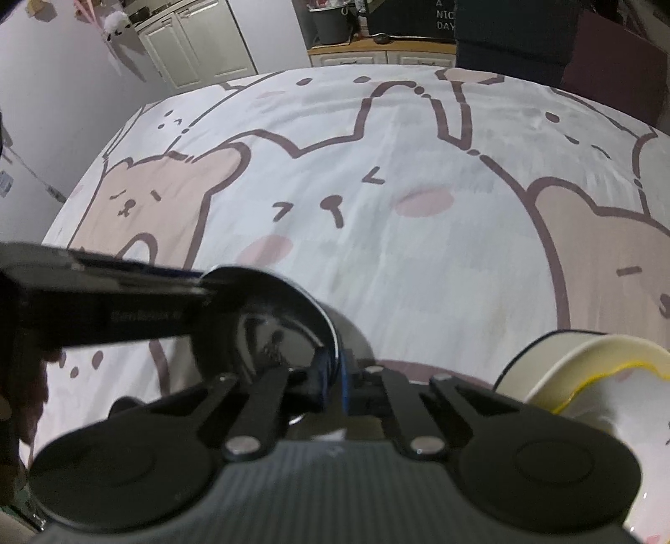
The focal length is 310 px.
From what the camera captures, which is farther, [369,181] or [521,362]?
[369,181]

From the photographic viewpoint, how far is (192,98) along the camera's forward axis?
46.0cm

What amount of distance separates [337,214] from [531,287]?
0.165 m

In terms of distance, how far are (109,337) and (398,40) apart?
6.881 feet

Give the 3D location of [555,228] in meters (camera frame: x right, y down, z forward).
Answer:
(0.182, -0.046, 0.210)

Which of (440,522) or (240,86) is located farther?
(240,86)

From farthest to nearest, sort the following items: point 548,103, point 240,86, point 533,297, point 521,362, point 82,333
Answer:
1. point 240,86
2. point 548,103
3. point 533,297
4. point 521,362
5. point 82,333

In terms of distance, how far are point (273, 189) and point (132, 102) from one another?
93.8 cm

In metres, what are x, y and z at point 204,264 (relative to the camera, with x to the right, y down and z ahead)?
(-0.118, -0.017, 0.262)

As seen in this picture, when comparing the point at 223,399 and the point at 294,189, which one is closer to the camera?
the point at 223,399

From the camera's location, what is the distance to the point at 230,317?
19.2 cm

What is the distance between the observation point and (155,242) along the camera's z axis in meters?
0.293

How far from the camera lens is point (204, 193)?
0.308m

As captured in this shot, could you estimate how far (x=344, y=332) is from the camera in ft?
0.690

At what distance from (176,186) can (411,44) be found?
1835mm

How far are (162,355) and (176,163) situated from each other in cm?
26.3

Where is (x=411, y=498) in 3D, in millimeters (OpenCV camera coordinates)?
(13, 36, 42)

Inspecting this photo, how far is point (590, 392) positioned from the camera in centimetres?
10.5

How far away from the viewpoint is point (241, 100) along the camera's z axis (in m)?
0.400

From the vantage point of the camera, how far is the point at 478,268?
21.0cm

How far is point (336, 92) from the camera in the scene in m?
0.351

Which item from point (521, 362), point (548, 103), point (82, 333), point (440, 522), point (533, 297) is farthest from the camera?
point (548, 103)

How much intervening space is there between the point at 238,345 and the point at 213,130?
0.330 metres
